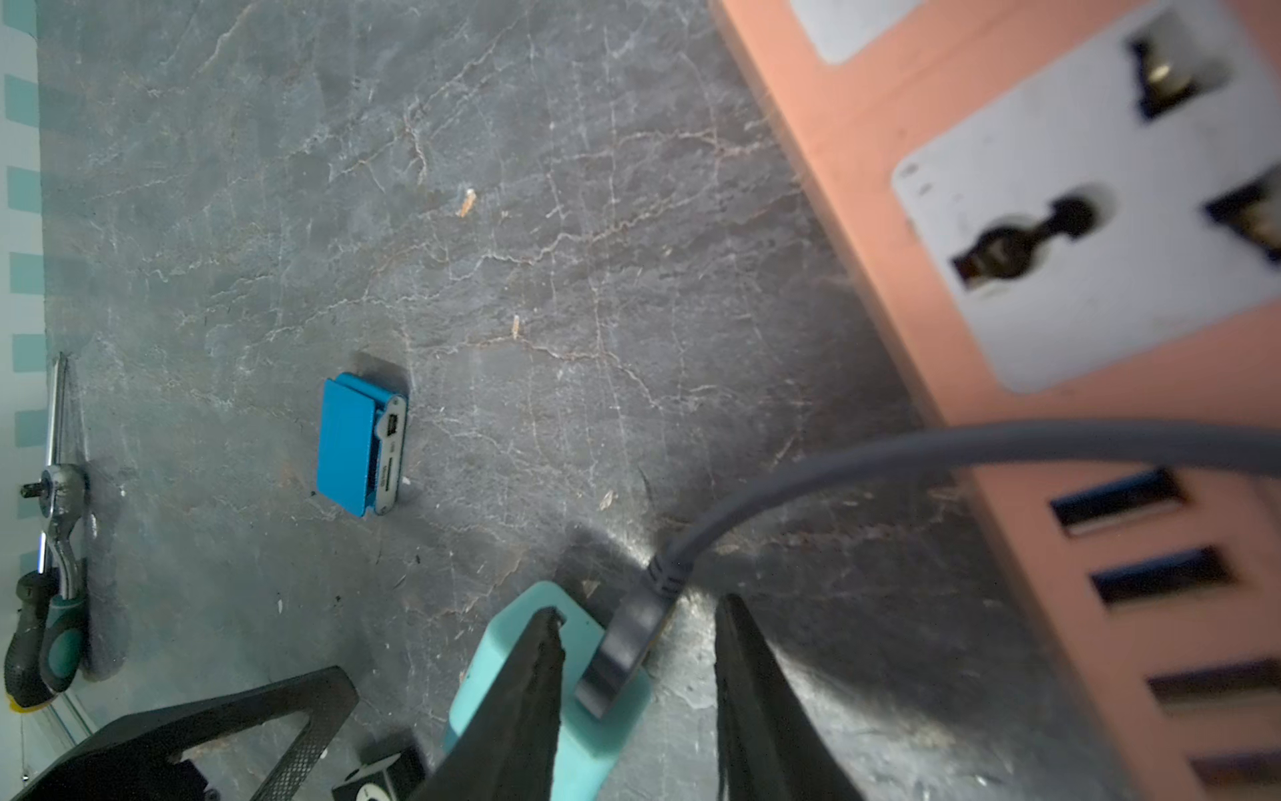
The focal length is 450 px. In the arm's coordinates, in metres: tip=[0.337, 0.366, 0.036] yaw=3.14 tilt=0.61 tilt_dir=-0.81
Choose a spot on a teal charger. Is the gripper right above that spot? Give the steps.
Teal charger: pixel (589, 746)
Where the gripper would land: (646, 627)
Offset right in the picture ~ -0.009 m
Offset up in the picture ~ -0.023 m
Picture right, in the arm's axes = (cos(yaw), sin(yaw)) = (cos(3.14), sin(3.14)) = (-1.000, 0.002)
Picture up, in the arm's axes = (-sin(yaw), cos(yaw)) = (-0.002, -1.000)
Move = offset right * picture right + offset up * picture up = -0.009 * (-1.000, 0.002) + (-0.023) * (-0.002, -1.000) = (0.009, 0.023) m
Goal = tip + move = (0.337, 0.366) + (0.009, 0.023) = (0.346, 0.389) m
Length of the move = sqrt(0.009**2 + 0.023**2) = 0.025 m
Lined up (within 0.02 m)? 0.025 >= 0.02, so no
